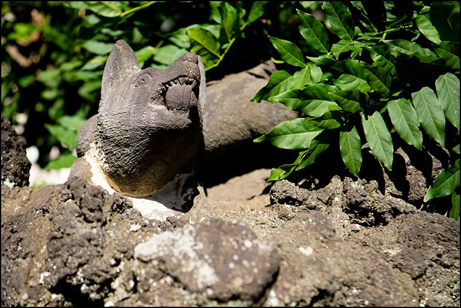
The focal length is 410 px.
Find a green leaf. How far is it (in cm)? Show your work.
Location: (291, 134)
Endpoints: (254, 140), (321, 130)
Size in pixels = √((321 - 254)² + (140 - 130)²) = 68 px
True size ≈ 8.6 cm
Depth = focal length · true size / size in pixels = 410 · 8.6 / 68 = 51.9 cm
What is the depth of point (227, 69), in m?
0.731
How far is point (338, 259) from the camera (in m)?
0.419
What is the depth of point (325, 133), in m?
0.512
